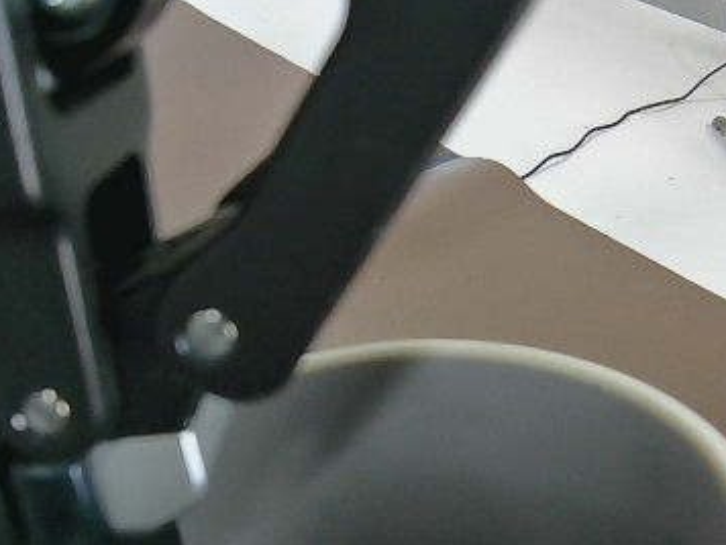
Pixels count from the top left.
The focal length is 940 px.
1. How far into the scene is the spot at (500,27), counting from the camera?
8 centimetres.
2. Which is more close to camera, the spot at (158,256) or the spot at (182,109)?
The spot at (158,256).
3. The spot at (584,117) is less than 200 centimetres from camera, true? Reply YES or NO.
YES.
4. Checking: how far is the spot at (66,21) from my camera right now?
9 centimetres.
